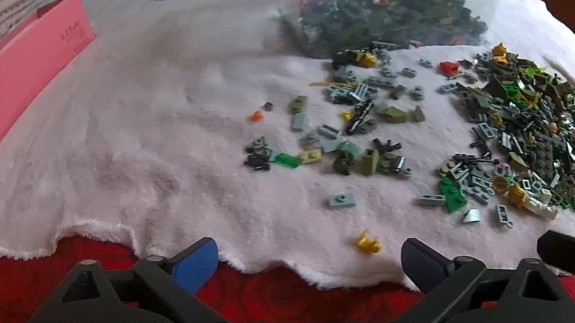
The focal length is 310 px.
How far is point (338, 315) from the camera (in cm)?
14.8
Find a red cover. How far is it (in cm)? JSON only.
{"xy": [262, 301], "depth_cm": 15.4}
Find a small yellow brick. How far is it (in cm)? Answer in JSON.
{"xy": [369, 243], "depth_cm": 17.1}
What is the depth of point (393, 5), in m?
0.26
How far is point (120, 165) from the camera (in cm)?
21.3
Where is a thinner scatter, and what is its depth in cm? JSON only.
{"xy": [345, 133], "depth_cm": 23.0}
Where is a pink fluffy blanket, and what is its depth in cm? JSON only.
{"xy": [140, 142], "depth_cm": 22.9}
